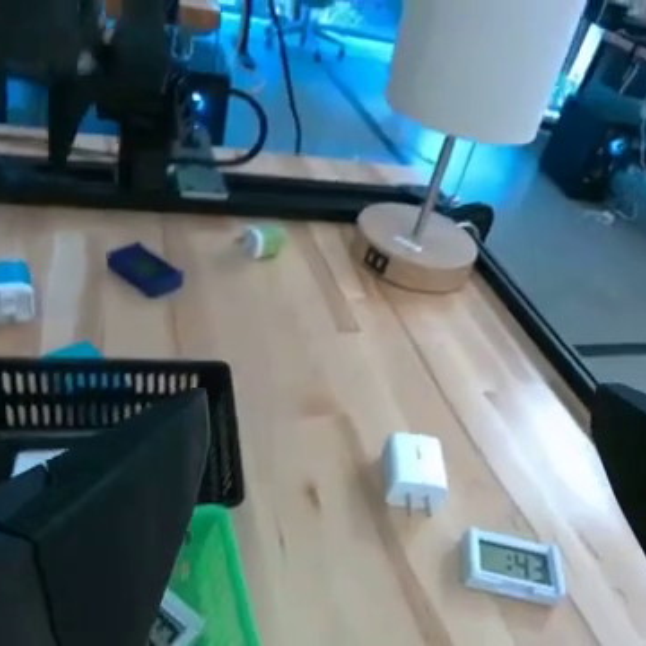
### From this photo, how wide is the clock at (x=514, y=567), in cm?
3.7

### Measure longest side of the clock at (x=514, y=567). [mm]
65

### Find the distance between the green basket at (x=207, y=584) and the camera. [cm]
30.3

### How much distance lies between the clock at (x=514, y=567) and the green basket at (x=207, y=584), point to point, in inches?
7.4

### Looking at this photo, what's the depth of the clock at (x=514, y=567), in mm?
365

